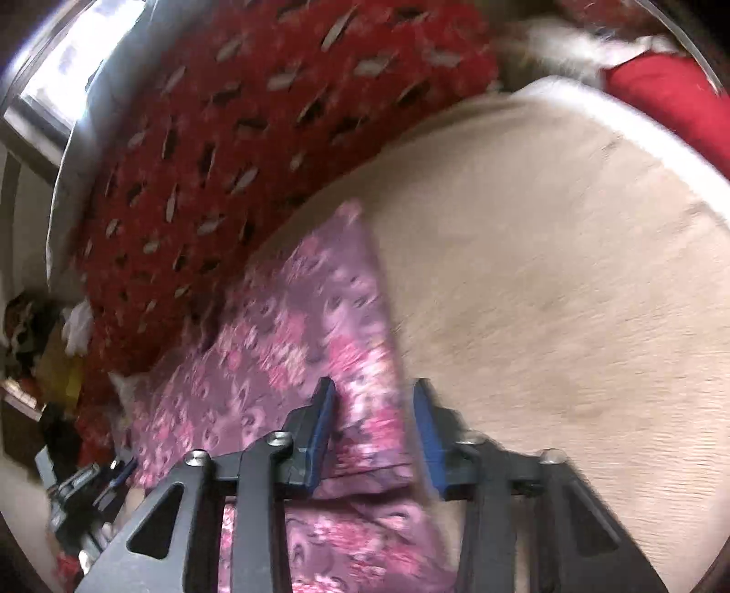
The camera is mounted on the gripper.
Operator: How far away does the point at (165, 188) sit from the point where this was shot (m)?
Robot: I'd say 0.259 meters.
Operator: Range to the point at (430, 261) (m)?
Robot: Roughly 0.172 meters.
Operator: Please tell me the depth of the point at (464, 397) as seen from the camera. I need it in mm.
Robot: Approximately 128 millimeters.
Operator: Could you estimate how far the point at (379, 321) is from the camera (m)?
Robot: Its depth is about 0.153 meters.
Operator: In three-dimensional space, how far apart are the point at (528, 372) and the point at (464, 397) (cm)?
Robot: roughly 3.4 centimeters
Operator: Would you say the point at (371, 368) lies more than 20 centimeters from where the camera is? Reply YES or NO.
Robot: NO
